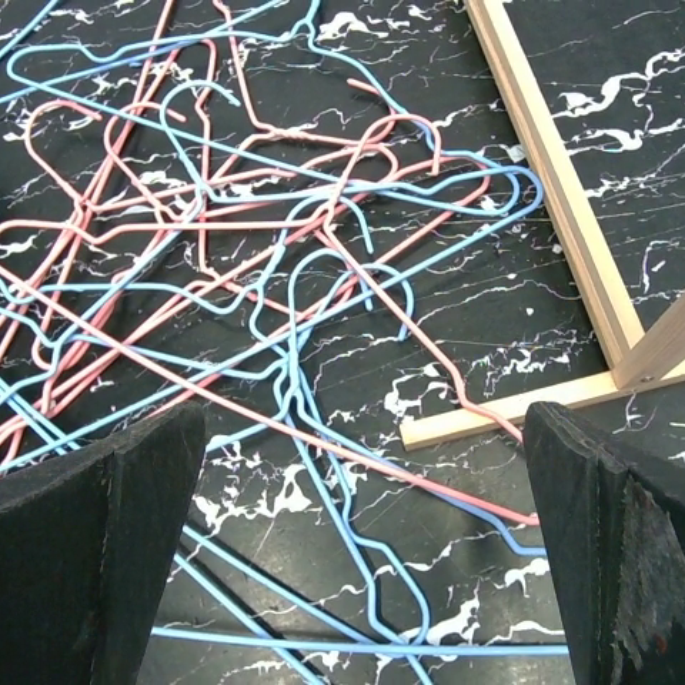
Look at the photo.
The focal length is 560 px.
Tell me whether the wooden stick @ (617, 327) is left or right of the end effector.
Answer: Right
